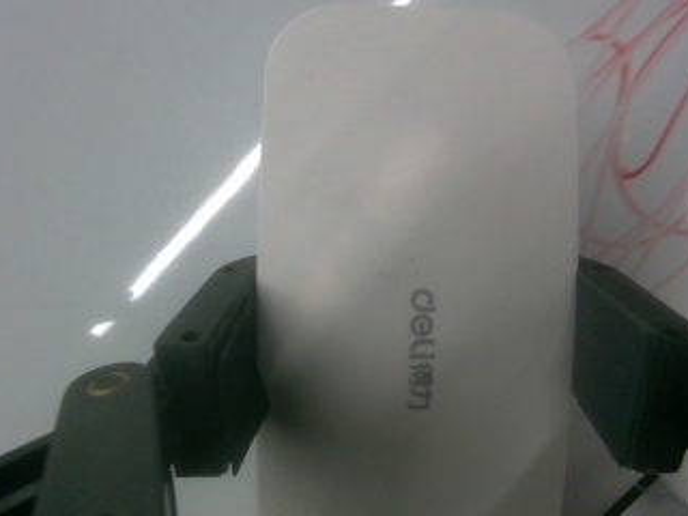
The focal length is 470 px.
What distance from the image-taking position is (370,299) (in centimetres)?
7.7

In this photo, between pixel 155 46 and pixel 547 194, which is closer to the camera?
pixel 547 194

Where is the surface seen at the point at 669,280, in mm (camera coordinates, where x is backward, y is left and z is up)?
(-116, -85, -6)

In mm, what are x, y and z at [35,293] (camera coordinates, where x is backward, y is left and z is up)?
(-118, 76, -9)

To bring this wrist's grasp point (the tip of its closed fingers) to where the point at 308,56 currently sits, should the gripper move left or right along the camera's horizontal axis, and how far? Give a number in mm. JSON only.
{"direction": "left", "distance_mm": 21}

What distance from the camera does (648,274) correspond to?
0.12 metres

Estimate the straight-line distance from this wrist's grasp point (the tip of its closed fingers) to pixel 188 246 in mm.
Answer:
55

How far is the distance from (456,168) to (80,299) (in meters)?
0.10

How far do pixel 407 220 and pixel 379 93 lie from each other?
0.02 m

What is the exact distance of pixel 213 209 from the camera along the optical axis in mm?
118

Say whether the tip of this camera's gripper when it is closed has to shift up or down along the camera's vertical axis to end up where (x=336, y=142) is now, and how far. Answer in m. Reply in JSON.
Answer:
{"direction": "up", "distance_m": 0.027}

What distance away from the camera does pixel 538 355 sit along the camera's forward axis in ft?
0.26

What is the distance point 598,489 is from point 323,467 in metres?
0.08

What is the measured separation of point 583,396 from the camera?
7.6 cm

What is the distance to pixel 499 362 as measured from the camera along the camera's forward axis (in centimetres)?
7.7

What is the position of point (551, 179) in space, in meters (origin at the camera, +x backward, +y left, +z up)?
(-0.079, -0.036, 0.014)

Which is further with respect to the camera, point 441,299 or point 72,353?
point 72,353

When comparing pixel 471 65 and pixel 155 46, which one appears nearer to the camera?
pixel 471 65

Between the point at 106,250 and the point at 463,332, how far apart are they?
0.295ft

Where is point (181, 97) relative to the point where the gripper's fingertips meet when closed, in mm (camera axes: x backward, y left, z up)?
(-4, 55, 47)

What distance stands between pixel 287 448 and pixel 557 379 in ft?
0.16

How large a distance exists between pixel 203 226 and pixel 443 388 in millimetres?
72

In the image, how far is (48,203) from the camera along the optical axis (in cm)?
11.8

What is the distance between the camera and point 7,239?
0.387 feet

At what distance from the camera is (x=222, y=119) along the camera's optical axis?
11.7cm
